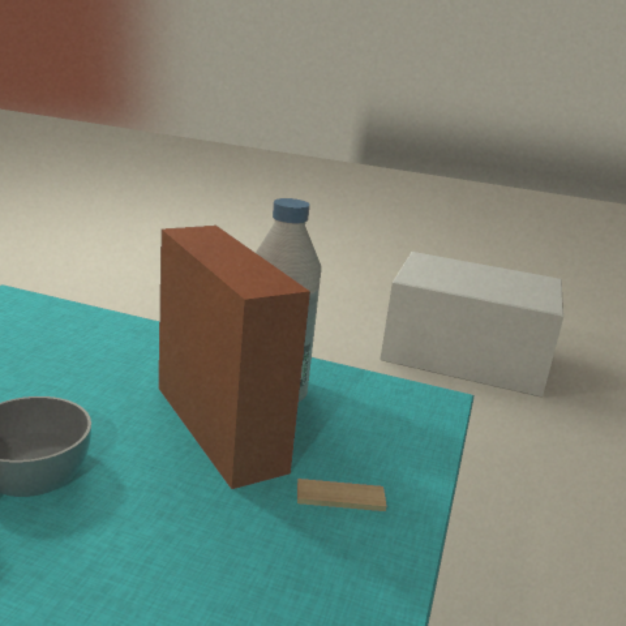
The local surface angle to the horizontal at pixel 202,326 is 90 deg.
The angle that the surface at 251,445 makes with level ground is 90 deg.
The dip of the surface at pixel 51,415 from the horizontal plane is 81 deg.
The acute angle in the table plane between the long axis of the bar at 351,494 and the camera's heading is 87 deg.
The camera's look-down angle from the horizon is 23 deg.
